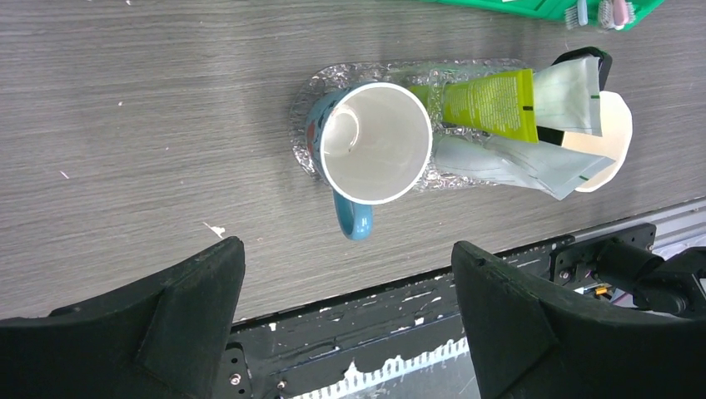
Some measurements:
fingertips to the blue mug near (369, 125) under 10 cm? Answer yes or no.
no
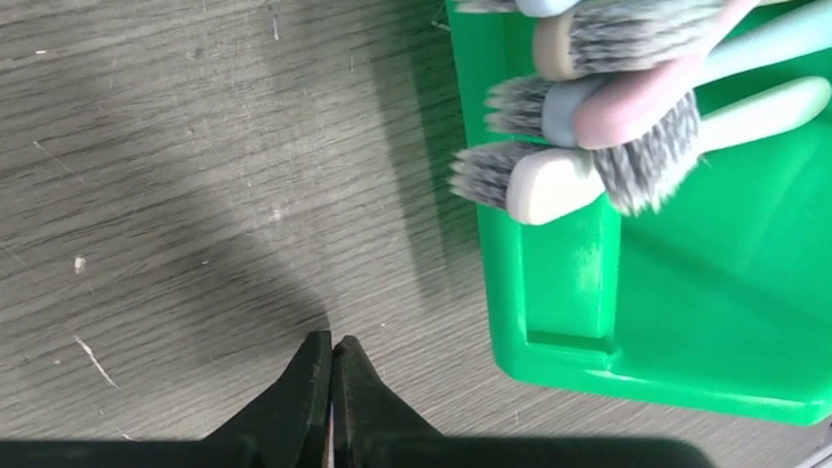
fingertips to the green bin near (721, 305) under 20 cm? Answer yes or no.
yes
